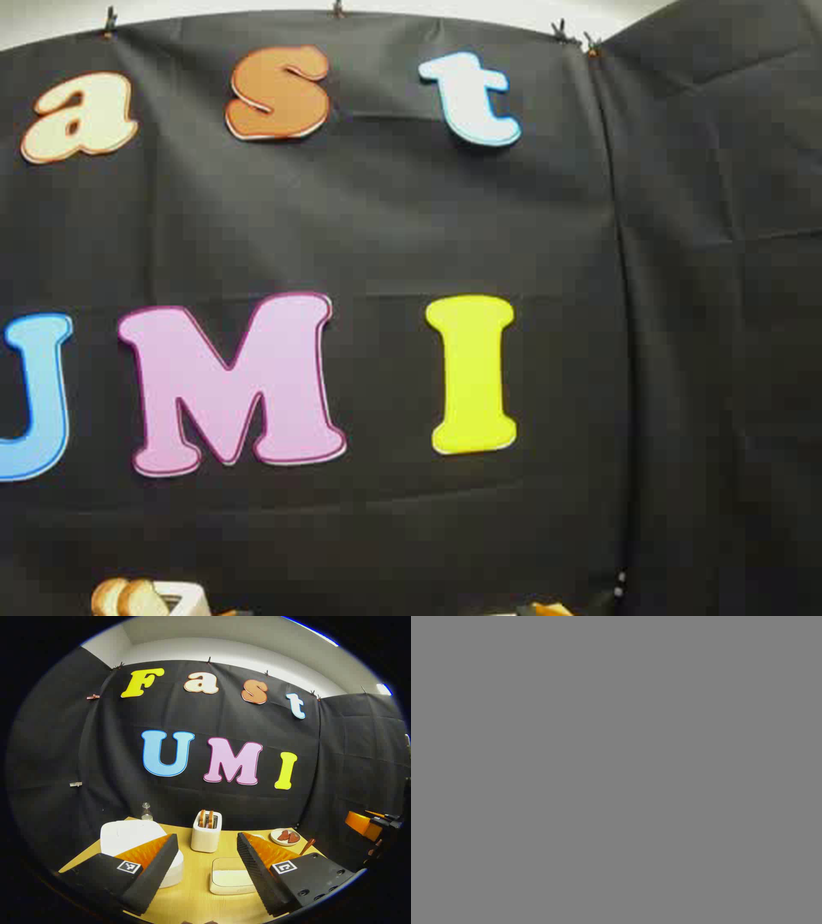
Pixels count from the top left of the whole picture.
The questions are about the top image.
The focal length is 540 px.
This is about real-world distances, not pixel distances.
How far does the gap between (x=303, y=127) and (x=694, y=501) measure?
1072mm

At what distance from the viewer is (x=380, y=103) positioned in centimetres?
99.3

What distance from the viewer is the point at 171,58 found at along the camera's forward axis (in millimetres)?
872

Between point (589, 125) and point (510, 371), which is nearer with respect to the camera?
point (510, 371)

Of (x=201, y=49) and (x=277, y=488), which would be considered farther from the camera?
(x=201, y=49)

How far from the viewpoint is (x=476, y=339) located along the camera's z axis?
0.928 metres

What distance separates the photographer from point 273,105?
35.83 inches

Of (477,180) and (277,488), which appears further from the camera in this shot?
(477,180)

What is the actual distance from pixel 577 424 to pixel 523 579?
357 millimetres

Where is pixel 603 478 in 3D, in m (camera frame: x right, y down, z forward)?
(0.393, 0.372, 0.946)

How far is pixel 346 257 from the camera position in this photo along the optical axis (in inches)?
35.14

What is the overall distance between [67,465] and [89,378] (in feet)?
0.550

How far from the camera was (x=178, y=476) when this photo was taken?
731 millimetres

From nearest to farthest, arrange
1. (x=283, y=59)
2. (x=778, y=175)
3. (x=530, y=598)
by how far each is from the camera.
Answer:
(x=778, y=175)
(x=530, y=598)
(x=283, y=59)

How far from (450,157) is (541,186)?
0.207 metres

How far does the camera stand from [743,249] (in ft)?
2.683

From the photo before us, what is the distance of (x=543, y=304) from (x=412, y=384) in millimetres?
319

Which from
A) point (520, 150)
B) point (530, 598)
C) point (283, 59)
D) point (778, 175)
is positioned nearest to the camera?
point (778, 175)

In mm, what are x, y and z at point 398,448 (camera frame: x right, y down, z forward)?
(-21, 265, 843)

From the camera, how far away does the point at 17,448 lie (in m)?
0.653

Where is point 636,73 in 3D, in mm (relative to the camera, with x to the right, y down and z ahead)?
(539, -657, 1063)

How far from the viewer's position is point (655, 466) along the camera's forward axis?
91.4cm

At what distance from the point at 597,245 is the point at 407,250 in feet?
1.400
